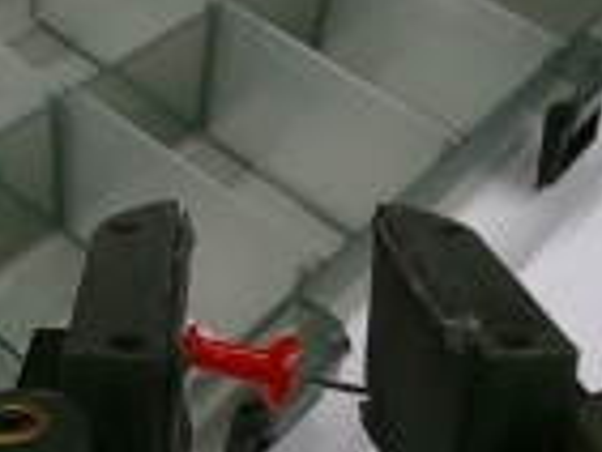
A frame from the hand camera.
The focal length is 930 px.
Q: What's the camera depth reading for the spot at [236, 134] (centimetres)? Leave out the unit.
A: 23.2
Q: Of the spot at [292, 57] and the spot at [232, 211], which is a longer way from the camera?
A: spot at [292, 57]
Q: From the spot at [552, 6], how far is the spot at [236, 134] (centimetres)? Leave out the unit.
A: 10.0
